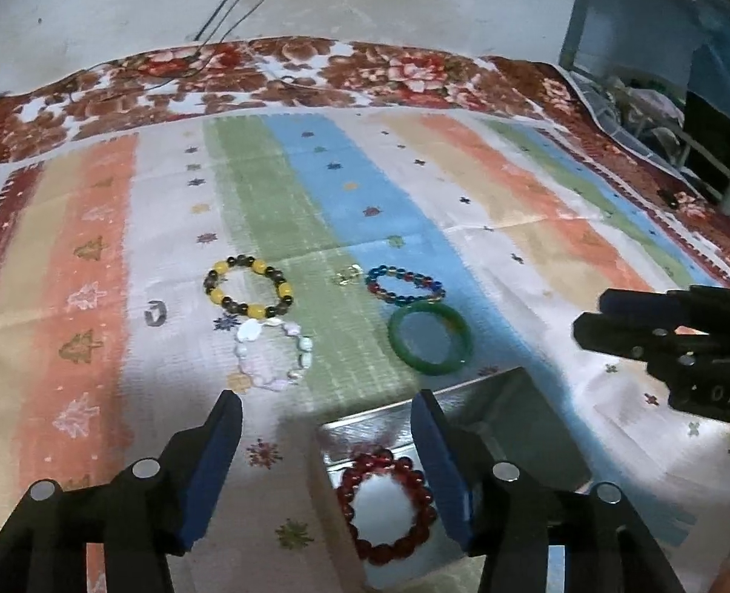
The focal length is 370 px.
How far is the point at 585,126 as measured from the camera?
3.300ft

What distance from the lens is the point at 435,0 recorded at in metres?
0.898

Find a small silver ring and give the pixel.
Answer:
[155, 312]

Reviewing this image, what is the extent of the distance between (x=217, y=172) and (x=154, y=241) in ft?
0.518

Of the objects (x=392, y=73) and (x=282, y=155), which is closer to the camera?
(x=282, y=155)

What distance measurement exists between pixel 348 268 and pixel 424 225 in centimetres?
12.7

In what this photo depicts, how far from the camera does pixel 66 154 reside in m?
0.461

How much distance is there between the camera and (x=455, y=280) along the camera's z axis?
1.236ft

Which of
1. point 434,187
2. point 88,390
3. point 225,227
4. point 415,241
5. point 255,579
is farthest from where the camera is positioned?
point 434,187

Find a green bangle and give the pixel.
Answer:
[430,338]

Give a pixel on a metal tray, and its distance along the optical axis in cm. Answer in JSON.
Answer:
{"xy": [518, 423], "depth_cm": 22.3}

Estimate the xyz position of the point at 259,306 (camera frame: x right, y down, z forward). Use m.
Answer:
(-0.087, 0.008, 0.300)

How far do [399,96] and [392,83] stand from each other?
0.191 feet

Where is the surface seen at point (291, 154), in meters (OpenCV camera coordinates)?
(-0.106, -0.212, 0.516)

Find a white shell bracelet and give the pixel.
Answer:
[273,353]

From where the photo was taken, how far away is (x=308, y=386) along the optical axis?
26.5 cm

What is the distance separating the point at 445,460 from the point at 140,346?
0.264 meters

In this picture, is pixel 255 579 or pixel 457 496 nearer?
pixel 457 496

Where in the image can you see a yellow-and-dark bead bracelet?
(249, 286)

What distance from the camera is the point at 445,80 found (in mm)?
904

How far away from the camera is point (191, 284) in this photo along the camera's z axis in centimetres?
31.4

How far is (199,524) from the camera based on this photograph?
0.065 m

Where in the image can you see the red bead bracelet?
(388,508)
